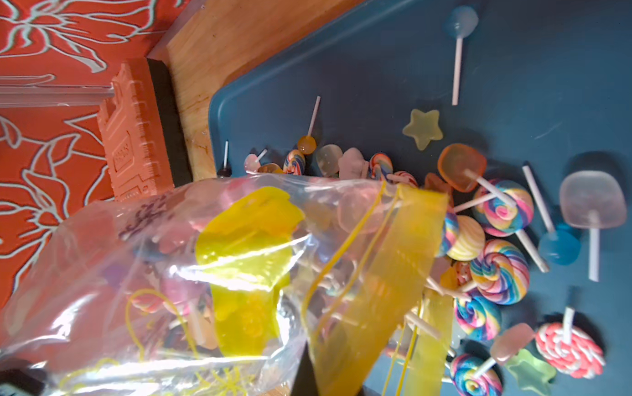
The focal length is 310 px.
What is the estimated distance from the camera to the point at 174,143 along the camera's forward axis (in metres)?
0.445

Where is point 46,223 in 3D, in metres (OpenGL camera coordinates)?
(-0.567, -0.046, -0.676)

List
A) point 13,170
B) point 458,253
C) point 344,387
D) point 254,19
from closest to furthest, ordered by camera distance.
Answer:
point 344,387
point 458,253
point 254,19
point 13,170

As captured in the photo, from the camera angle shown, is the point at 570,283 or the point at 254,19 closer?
the point at 570,283

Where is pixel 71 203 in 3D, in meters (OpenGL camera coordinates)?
(-0.538, -0.007, -0.702)

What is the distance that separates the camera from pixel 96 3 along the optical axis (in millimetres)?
387

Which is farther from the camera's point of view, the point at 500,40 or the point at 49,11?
the point at 49,11

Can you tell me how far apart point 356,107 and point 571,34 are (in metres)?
0.118

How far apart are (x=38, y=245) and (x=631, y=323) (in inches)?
35.07

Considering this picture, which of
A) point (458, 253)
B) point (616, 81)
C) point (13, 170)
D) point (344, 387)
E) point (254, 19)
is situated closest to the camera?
point (344, 387)

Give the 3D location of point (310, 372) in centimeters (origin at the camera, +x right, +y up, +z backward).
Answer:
(-0.1, -3.9, -7.8)

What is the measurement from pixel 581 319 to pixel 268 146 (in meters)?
0.246

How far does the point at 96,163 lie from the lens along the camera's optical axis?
0.730 meters

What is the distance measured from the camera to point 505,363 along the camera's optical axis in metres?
0.162

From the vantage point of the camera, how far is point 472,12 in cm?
13.6

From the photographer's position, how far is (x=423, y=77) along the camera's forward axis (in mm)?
166

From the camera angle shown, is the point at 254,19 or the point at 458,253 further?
the point at 254,19

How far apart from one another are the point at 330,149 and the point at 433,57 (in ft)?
0.300

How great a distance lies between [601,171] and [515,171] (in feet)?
0.100

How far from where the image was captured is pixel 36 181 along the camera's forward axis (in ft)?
2.176

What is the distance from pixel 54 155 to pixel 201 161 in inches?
18.95

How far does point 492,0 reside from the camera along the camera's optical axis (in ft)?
0.440

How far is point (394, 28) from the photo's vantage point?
0.567ft
